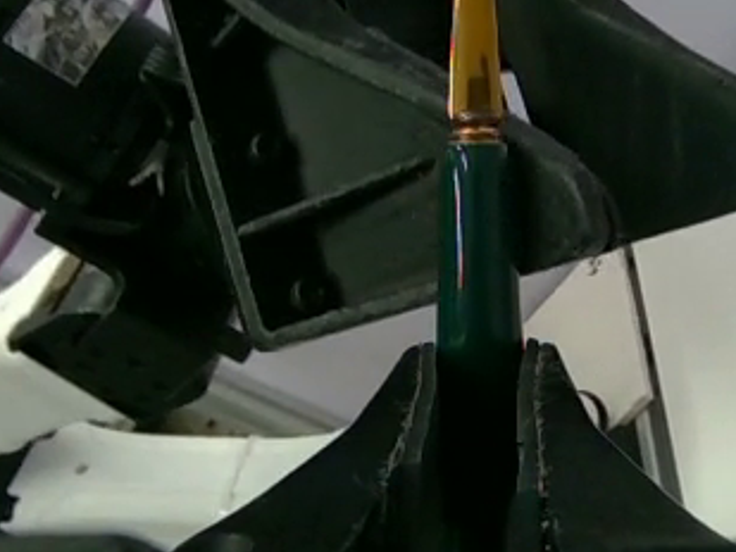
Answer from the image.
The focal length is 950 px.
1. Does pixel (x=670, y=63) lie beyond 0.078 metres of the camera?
Yes
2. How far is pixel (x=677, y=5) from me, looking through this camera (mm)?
Depth: 581 millimetres.
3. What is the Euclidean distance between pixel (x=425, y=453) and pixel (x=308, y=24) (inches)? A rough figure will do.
Roughly 4 inches in a straight line.
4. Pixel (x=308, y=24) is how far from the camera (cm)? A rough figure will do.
I'd say 17 centimetres.
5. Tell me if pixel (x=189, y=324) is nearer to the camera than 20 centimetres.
No
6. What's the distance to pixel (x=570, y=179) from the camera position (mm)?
Roughly 134 millimetres.
